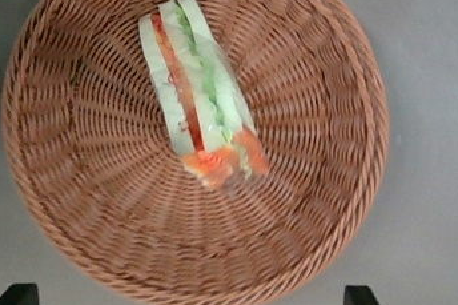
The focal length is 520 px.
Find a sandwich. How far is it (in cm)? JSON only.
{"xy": [196, 93], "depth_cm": 33.0}
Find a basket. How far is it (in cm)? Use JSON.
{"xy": [85, 199], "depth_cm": 44.5}
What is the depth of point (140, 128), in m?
0.433
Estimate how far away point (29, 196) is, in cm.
41.3
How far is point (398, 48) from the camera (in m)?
0.413
